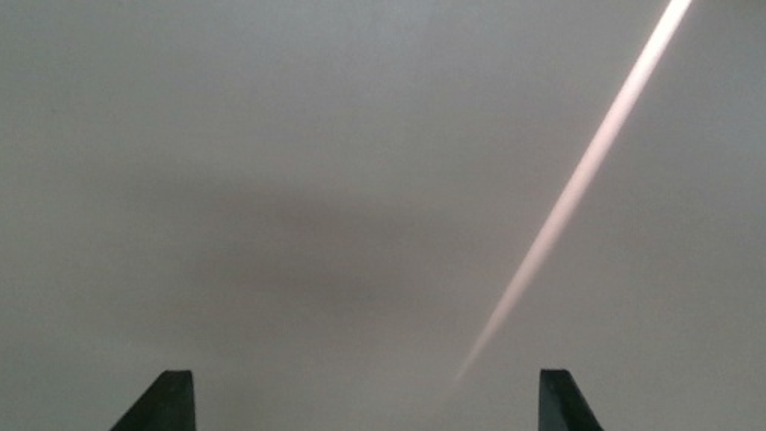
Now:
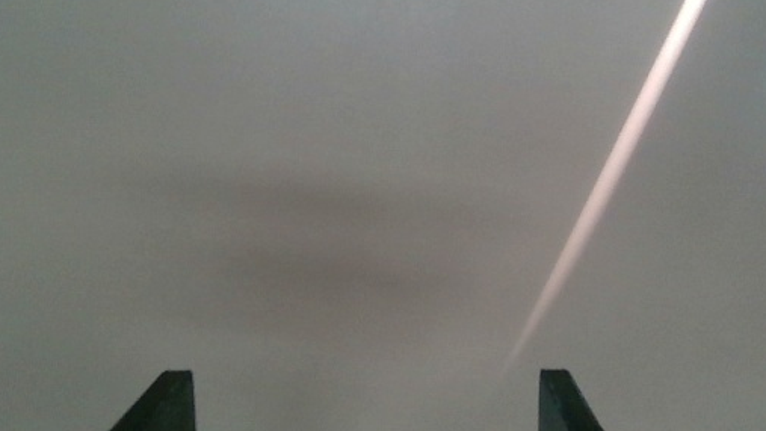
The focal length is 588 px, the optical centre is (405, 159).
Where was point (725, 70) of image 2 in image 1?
[680, 116]
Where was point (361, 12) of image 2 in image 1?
[331, 32]
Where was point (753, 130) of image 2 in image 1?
[703, 176]
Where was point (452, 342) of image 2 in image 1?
[398, 363]
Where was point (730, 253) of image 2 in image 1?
[675, 294]
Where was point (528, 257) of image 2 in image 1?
[478, 284]
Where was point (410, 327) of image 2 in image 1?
[356, 345]
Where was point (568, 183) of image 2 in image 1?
[522, 214]
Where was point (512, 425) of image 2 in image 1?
out of view
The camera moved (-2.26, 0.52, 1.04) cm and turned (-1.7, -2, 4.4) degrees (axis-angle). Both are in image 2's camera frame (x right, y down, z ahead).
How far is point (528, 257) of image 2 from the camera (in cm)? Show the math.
Match in image 1: (478, 284)
Lens distortion: small
Without the rotation = (478, 284) rotated by (1.7, 2, -4.4) degrees = (507, 260)
Disparity in x = 507 − 528 = -21 px
Pixels from centre = 507 − 405 = 102 px
Depth = (focal length × move right − pixels from centre × move ahead) ÷ disparity = (588 × (-2.26) − 102 × 1.04) ÷ (-21) = (-1328.88 − 106.08) ÷ (-21) = -1434.96 ÷ (-21) = 68.3 cm
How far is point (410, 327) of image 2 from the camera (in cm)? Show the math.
Match in image 1: (356, 345)
Lens distortion: small
Without the rotation = (356, 345) rotated by (1.7, 2, -4.4) degrees = (391, 328)
Disparity in x = 391 − 410 = -19 px
Pixels from centre = 391 − 405 = -14 px
Depth = (focal length × move right − pixels from centre × move ahead) ÷ disparity = (588 × (-2.26) − (-14) × 1.04) ÷ (-19) = (-1328.88 − (-14.56)) ÷ (-19) = -1314.32 ÷ (-19) = 69.2 cm
